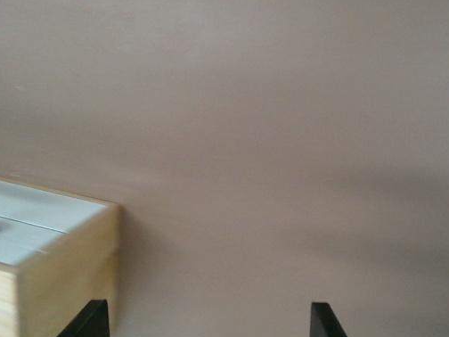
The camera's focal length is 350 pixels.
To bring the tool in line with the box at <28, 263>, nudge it left.
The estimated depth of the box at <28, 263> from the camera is 35 cm.
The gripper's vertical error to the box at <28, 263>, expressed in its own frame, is 4 cm down.
